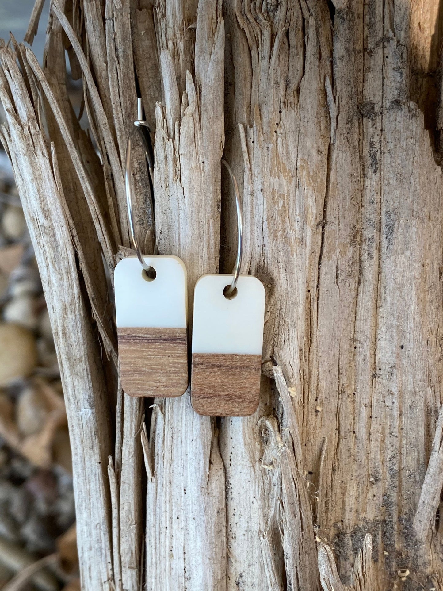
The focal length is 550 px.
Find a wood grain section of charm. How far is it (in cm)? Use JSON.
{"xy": [225, 384], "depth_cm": 9.0}
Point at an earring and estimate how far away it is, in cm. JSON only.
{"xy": [149, 309], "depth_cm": 9.0}
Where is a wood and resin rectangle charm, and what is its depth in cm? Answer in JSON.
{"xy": [227, 346], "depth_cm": 8.9}
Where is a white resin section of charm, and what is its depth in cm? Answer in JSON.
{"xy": [228, 316], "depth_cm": 8.9}
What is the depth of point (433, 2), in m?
0.093
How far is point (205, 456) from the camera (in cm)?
9.4
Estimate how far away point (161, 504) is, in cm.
9.6
